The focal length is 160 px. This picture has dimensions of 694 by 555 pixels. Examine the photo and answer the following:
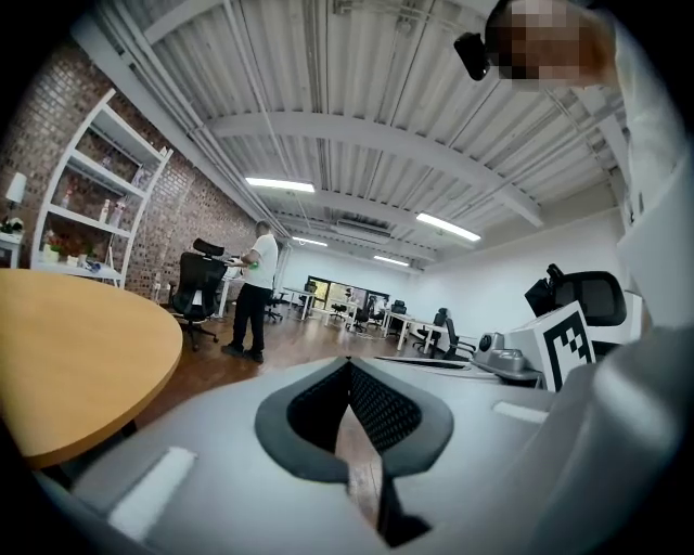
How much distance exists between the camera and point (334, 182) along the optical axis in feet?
9.321

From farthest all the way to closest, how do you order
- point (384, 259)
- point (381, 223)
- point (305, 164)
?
1. point (384, 259)
2. point (381, 223)
3. point (305, 164)

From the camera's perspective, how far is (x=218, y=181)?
7.767ft

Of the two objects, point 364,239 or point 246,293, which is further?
point 364,239

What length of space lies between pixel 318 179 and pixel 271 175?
997 mm

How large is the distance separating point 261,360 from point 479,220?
4185 millimetres

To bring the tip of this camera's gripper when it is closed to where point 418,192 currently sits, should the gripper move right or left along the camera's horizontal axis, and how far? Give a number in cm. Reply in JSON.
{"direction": "right", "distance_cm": 125.3}

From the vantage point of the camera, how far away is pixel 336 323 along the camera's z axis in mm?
4924

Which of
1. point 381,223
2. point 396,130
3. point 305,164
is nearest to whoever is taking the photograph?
point 396,130

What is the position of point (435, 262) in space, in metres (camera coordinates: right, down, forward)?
(2.896, -0.426, 4.844)

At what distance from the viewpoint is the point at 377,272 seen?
17.064ft

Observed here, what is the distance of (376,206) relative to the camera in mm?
3133

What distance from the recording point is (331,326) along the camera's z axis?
14.287 ft

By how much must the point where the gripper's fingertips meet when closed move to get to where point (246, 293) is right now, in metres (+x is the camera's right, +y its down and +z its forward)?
(-1.033, 0.126, 1.457)

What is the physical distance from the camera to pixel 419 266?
525.3 cm

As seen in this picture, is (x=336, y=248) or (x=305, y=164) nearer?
(x=305, y=164)

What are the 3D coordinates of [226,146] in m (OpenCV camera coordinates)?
(-2.095, -2.293, 2.062)

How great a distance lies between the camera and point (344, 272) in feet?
17.020

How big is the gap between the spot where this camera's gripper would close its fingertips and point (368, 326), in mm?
5573

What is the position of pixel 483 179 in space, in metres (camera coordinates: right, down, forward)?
(1.705, -1.196, 1.487)

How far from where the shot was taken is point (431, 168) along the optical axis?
1909 mm

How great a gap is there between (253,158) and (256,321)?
2.867m

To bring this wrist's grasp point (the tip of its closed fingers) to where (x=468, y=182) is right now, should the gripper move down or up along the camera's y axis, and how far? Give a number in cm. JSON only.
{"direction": "up", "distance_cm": 122.8}

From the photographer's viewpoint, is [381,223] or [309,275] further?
[309,275]

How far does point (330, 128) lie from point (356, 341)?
368.9 centimetres

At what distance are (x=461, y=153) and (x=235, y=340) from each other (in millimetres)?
3462

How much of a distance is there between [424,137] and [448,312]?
3.917 meters
